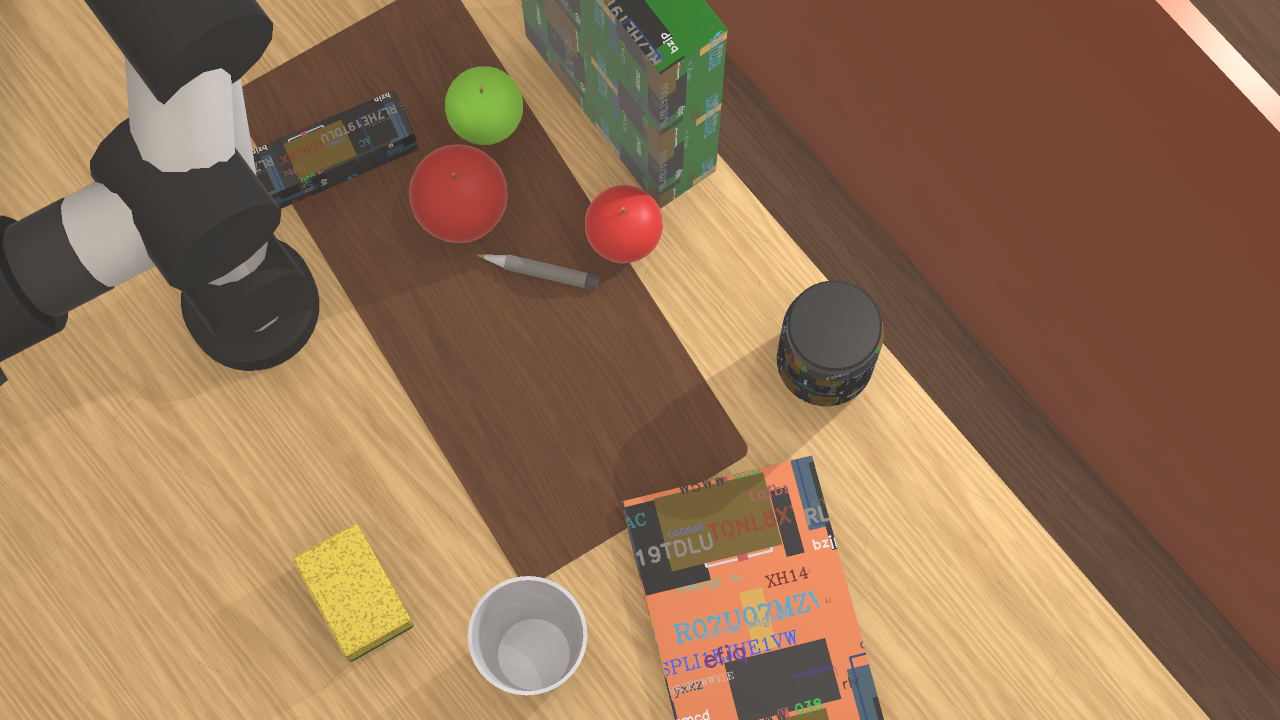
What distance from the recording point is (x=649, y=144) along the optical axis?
1.814 meters

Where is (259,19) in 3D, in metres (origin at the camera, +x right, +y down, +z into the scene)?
(-0.225, -0.201, 1.380)

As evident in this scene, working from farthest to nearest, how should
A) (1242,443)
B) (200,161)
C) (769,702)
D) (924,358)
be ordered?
(924,358) → (1242,443) → (769,702) → (200,161)

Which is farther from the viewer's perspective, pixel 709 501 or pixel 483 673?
pixel 709 501

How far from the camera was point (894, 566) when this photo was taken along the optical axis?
6.079ft

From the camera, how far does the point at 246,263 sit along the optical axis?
1.728m

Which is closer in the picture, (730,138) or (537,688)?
(537,688)

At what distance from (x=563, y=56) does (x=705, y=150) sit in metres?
0.140

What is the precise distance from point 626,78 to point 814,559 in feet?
1.337

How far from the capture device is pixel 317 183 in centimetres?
191.5

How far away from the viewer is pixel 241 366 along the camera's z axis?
1.881 meters

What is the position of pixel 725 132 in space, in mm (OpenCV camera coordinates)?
(104, -275, 2832)

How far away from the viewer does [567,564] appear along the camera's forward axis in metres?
1.854

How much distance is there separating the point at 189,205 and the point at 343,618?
1.637 ft

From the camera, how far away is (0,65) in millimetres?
1968

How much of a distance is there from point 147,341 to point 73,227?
1.565 ft

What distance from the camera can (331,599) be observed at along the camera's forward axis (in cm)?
181.2
